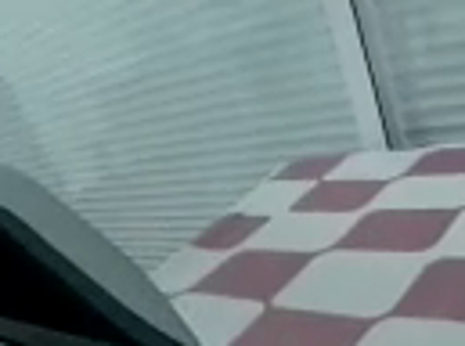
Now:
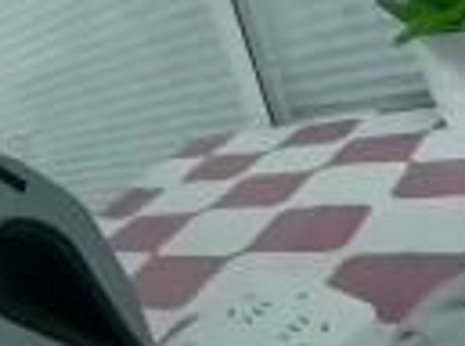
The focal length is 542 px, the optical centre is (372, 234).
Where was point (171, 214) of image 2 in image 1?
[282, 251]
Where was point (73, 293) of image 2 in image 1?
moved
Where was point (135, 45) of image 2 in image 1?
[231, 51]
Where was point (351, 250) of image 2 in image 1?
out of view
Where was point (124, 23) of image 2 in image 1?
[220, 26]
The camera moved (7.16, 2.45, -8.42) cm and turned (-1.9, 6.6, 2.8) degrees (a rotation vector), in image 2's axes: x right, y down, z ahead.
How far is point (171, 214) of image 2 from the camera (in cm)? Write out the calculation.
Same point in image 1: (282, 251)
Lens distortion: too large to triangulate
Depth by eye ≈ 49.1 cm
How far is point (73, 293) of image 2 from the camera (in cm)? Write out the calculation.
Same point in image 1: it moved, so can't triangulate
Depth by eye ≈ 21.9 cm
